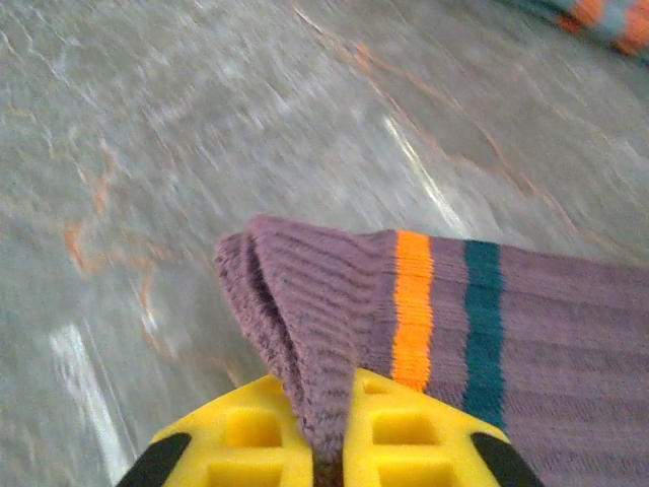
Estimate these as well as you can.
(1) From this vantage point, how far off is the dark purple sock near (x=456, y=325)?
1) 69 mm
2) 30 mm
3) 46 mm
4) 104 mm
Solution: 4)
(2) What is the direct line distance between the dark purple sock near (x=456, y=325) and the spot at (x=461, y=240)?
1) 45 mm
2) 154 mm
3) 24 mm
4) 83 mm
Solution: 3)
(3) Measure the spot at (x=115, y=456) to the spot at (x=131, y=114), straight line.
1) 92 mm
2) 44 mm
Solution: 1)
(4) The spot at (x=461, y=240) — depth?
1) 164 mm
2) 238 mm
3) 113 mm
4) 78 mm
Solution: 3)
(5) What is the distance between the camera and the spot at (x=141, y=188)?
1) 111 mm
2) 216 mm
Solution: 1)
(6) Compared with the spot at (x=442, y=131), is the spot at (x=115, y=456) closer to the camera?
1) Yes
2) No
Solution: 1)
